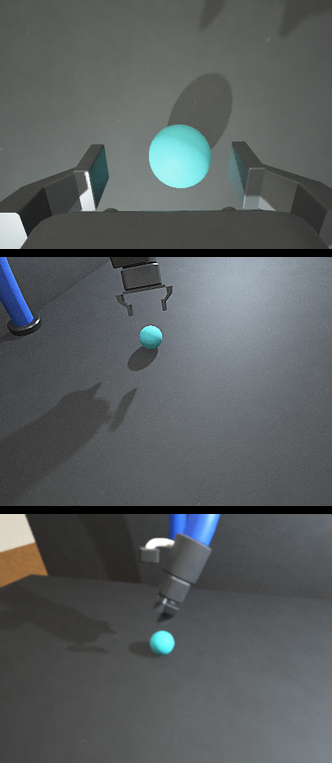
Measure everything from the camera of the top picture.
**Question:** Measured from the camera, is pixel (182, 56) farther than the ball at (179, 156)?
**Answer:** yes

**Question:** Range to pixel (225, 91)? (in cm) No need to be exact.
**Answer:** 21 centimeters.

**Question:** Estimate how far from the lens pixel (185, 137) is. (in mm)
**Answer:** Maybe 163 millimeters.

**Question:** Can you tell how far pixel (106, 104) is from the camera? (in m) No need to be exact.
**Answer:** It's about 0.23 meters away.

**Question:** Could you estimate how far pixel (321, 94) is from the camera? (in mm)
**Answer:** Looks like 198 millimeters.

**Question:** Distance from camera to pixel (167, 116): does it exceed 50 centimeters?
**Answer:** no

